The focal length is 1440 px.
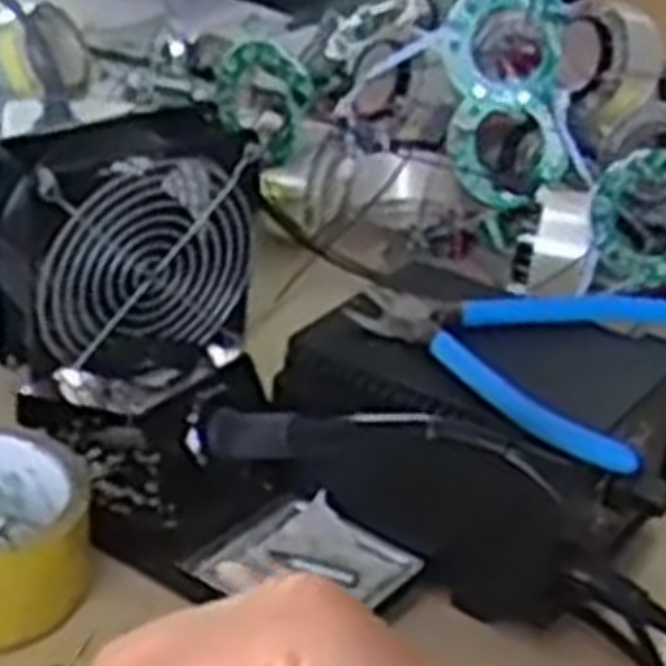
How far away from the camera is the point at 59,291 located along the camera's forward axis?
66.0 cm

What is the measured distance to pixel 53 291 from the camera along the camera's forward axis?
660 millimetres

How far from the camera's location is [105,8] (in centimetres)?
113.7

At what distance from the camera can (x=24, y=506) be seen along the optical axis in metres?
0.595

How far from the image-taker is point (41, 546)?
1.723 feet

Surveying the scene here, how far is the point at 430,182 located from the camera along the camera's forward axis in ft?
2.627

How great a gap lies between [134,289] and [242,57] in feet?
0.553

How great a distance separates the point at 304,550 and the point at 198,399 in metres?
0.075

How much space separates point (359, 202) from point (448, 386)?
286 mm

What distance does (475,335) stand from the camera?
1.946 feet

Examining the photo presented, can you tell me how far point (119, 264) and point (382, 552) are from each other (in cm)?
18.5

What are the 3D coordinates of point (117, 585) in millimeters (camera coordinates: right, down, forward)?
(-87, 101, 575)

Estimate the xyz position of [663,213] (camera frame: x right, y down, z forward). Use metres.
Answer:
(0.190, -0.068, 0.829)

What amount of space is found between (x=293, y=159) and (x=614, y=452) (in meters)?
0.345

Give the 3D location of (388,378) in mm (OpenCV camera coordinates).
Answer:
(22, 18, 568)

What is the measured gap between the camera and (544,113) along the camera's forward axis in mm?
805

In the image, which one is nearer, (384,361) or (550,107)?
(384,361)

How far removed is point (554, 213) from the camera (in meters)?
0.763

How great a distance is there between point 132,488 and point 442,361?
0.494 ft
